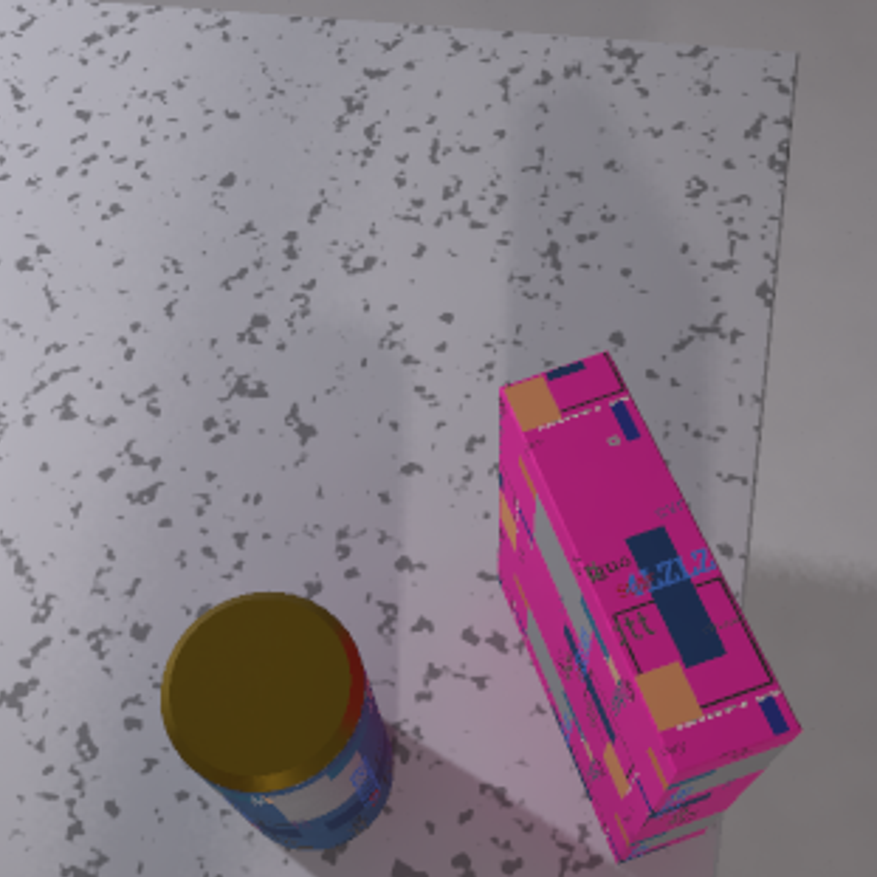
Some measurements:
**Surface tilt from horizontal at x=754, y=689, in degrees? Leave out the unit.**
0

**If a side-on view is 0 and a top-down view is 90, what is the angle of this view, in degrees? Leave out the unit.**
61

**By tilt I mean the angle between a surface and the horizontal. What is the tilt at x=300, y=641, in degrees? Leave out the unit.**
0

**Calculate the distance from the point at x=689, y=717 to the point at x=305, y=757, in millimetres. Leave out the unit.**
115

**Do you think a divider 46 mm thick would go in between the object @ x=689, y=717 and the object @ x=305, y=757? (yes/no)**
yes

